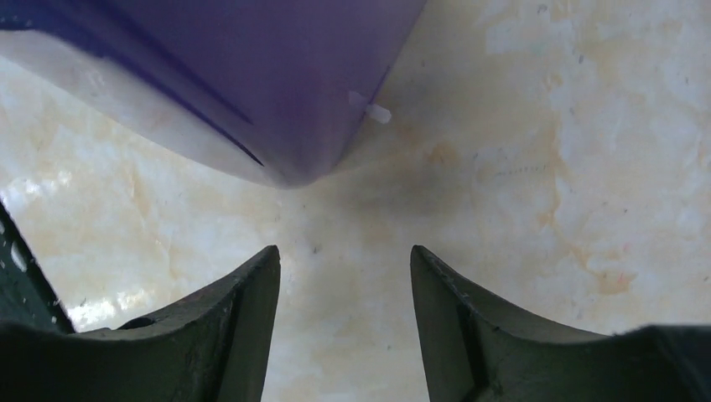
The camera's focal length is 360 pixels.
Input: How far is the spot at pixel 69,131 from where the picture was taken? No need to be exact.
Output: Depth: 16 cm.
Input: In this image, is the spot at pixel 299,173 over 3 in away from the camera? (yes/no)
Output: yes
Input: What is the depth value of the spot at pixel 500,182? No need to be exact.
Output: That's 17 cm.
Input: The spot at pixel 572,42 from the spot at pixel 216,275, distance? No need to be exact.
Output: Roughly 20 cm.
